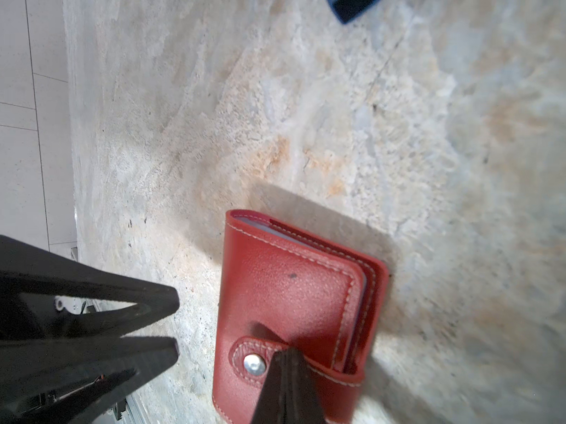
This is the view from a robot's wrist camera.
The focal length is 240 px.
(1) Can you tell how far the spot at pixel <505, 365> is from the camera?
Solution: about 6.1 cm
(2) Between the spot at pixel <140, 316> and the metal snap near <254, 365>, how far is it?
Solution: about 8.3 cm
(3) From where this photo was taken, how far away is the metal snap near <254, 365>?
Solution: about 9.3 cm
